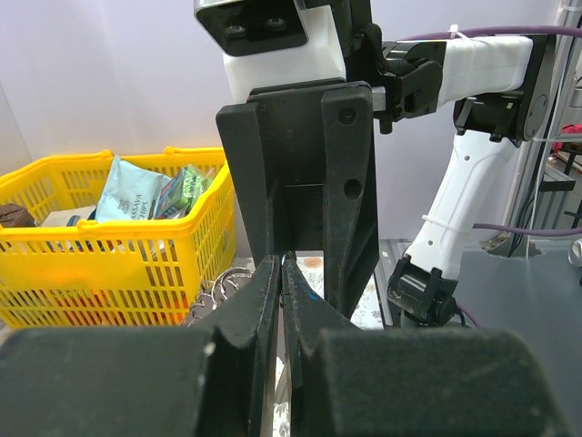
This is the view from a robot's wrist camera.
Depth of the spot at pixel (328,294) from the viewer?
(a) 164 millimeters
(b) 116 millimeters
(a)
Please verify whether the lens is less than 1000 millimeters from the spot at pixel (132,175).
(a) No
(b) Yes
(b)
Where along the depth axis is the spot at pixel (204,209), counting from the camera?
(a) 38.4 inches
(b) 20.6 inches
(b)
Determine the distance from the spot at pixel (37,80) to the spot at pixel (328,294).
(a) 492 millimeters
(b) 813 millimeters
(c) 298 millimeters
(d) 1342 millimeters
(b)
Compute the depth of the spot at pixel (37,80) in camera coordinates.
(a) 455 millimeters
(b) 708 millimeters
(b)
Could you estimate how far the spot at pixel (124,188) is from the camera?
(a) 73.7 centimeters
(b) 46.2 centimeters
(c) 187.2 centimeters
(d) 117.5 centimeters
(a)
